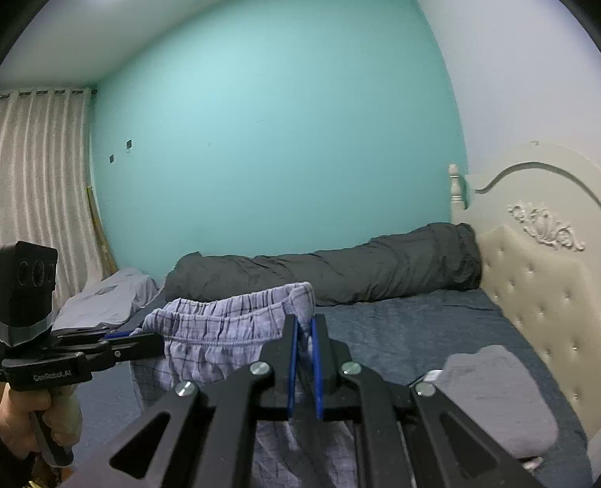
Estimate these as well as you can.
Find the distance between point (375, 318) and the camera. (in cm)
93.3 cm
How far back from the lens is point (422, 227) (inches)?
45.3 in
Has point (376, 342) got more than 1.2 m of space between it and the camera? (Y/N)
N
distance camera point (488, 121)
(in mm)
729 mm
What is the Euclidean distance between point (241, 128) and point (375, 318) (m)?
1.232 m
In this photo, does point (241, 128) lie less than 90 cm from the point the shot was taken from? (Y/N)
N
